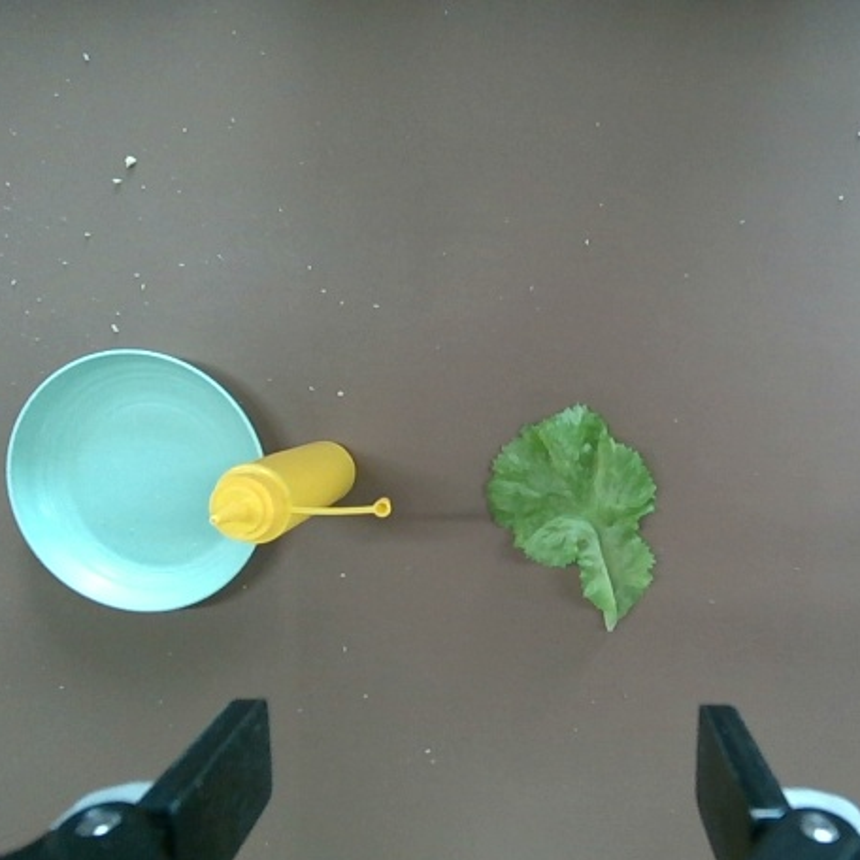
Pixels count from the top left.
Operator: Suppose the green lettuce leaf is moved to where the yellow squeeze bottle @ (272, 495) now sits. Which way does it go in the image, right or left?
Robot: Left.
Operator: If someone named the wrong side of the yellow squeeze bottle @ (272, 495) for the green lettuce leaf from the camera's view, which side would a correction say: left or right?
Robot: Right.
